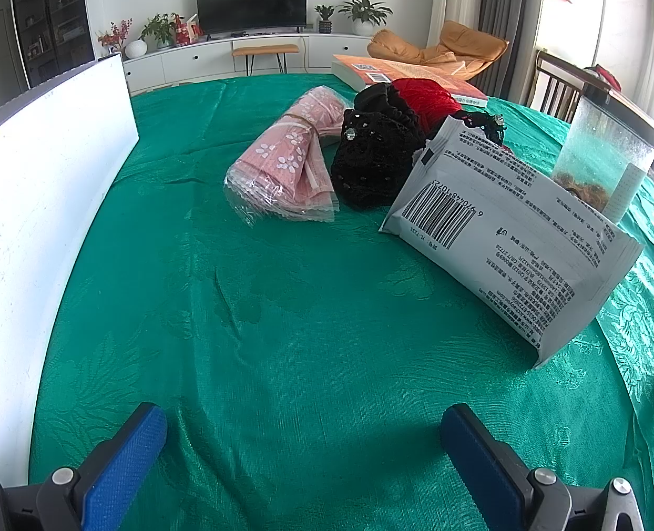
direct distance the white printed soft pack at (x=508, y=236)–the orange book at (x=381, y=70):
37.9 cm
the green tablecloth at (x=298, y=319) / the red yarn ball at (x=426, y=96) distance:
20.7 cm
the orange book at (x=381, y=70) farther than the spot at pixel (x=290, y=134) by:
21.9 cm
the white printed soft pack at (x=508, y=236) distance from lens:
13.6 cm
